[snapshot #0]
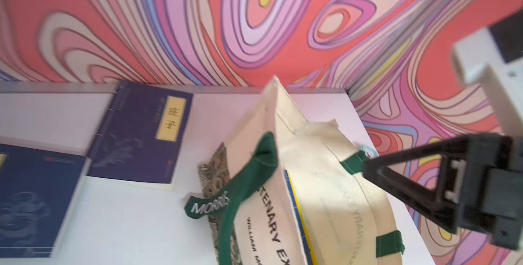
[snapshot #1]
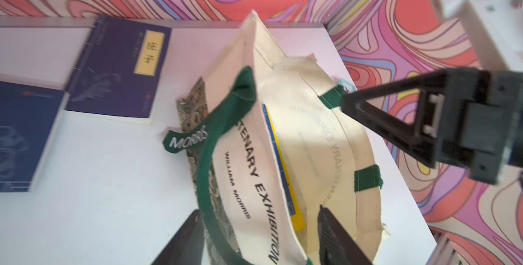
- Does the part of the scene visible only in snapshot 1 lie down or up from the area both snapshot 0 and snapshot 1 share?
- Down
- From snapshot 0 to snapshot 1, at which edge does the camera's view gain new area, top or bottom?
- Bottom
